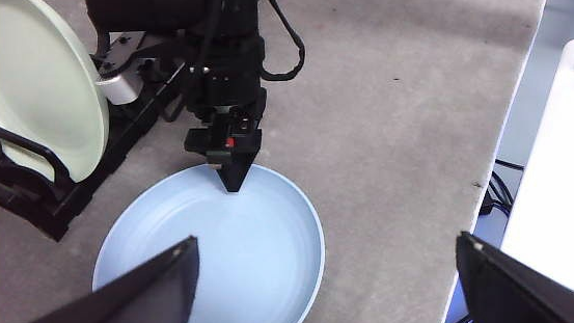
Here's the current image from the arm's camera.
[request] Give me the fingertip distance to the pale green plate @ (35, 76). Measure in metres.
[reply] ~0.438 m
